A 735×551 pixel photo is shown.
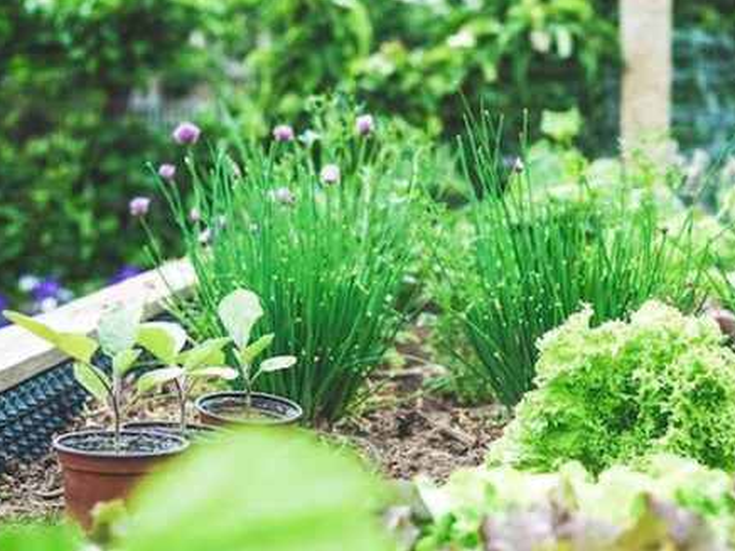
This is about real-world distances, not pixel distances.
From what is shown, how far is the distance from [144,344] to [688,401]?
2.91 feet

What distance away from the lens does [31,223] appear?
20.6 feet

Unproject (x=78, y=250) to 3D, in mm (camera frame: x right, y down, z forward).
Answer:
(-1232, -113, 6192)

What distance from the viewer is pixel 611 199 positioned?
3152 millimetres

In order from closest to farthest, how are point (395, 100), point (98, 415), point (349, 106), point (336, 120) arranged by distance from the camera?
point (98, 415) < point (336, 120) < point (349, 106) < point (395, 100)

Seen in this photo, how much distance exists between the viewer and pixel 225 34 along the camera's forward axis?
6094mm

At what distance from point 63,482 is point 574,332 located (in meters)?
0.90

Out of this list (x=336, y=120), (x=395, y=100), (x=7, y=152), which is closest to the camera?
(x=336, y=120)

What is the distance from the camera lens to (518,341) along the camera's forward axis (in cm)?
278

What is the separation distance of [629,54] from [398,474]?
11.7 ft

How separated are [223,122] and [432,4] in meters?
1.68

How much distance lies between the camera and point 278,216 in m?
2.81

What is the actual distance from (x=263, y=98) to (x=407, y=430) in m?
2.99

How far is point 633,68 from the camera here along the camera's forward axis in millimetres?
5746

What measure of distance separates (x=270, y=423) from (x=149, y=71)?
4151 mm

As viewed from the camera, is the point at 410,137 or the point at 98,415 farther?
the point at 410,137

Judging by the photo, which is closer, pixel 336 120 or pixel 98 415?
pixel 98 415

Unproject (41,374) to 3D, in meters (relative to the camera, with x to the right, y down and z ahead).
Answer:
(-0.67, 0.20, 2.99)

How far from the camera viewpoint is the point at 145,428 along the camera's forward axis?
7.72 feet

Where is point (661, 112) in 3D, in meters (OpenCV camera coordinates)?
(1.23, -0.69, 5.71)

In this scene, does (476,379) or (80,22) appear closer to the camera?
(476,379)

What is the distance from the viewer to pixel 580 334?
2333 mm

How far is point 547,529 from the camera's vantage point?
159cm
